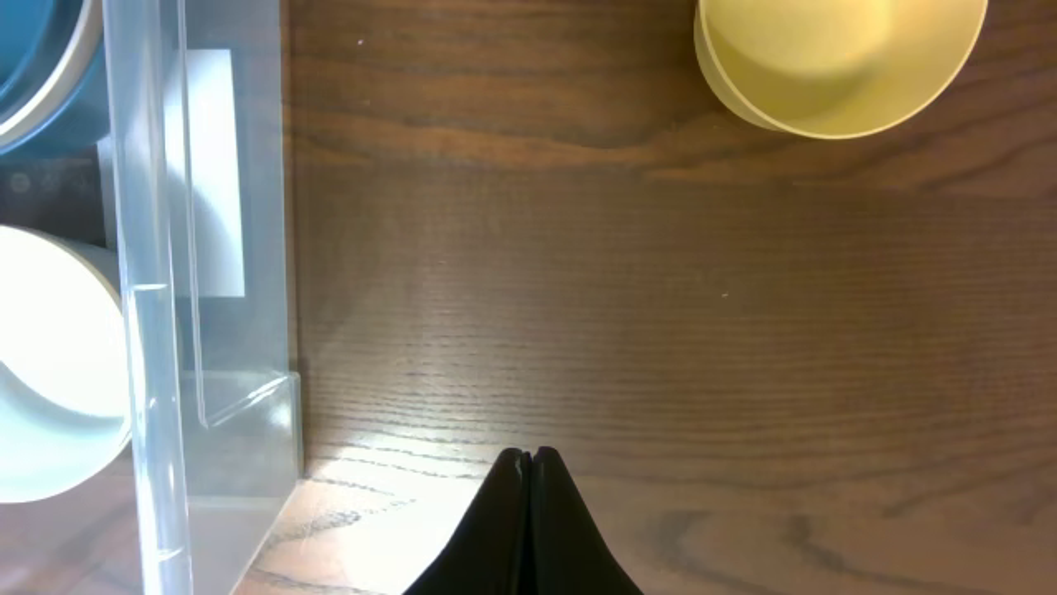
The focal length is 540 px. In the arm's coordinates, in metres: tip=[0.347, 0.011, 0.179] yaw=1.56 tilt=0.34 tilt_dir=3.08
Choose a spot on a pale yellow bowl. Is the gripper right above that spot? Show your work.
Pale yellow bowl: pixel (843, 60)
Spot straight below the gripper: (519, 330)
Gap right in the picture ~ 0.161 m
Gap up in the picture ~ 0.138 m
Picture right, in the arm's axes = (cos(yaw), sin(yaw)) = (cos(1.56), sin(1.56)) = (0.011, 1.000)
Picture up, in the arm's axes = (-sin(yaw), cos(yaw)) = (-1.000, 0.011)
Move = gap right * picture right + gap up * picture up = 0.161 * (0.011, 1.000) + 0.138 * (-1.000, 0.011) = (-0.136, 0.163) m
Goal = tip + move = (0.347, 0.011) + (-0.136, 0.163) = (0.211, 0.174) m
Length of the move = sqrt((-0.136)**2 + 0.163**2) = 0.212 m
Lined up (within 0.02 m)? 0.212 >= 0.02, so no
